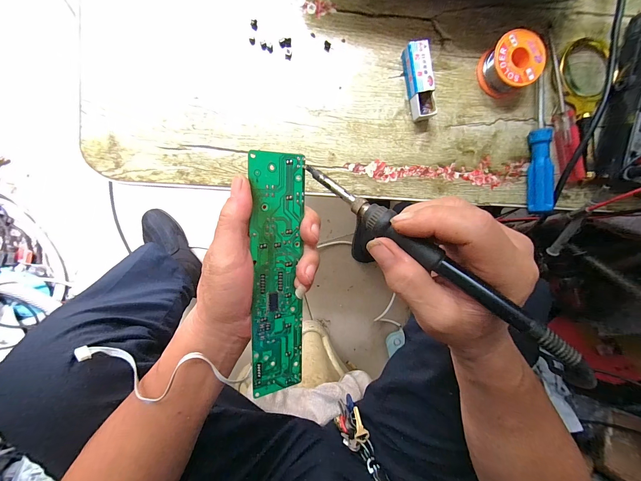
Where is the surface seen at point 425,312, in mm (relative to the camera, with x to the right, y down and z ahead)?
(68, 47, 175)

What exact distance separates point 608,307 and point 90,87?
3.374 ft

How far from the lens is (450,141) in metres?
0.303

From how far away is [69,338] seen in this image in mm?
270

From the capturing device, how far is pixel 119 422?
0.227 metres

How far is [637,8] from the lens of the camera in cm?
31.1

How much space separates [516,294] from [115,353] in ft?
1.075

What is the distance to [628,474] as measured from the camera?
0.583m

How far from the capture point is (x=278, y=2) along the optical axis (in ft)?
0.900

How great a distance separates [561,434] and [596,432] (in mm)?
628

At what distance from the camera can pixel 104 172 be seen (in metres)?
0.273

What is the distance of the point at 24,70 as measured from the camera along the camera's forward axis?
0.682m

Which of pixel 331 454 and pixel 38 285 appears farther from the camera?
pixel 38 285

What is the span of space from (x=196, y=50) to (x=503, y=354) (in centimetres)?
39.3

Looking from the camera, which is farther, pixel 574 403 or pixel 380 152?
pixel 574 403

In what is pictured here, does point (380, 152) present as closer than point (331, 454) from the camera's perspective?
Yes

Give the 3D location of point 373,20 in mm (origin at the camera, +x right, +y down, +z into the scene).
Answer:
(56, -233, 288)

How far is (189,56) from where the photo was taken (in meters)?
0.275

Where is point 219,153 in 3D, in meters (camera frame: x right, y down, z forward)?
(-0.105, -0.091, 0.283)

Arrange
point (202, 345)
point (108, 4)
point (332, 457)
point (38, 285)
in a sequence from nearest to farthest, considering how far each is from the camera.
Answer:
point (202, 345)
point (108, 4)
point (332, 457)
point (38, 285)

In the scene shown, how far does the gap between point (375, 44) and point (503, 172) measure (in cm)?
20.1

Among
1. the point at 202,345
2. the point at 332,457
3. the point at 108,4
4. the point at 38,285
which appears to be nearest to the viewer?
the point at 202,345

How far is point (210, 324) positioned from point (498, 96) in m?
0.376
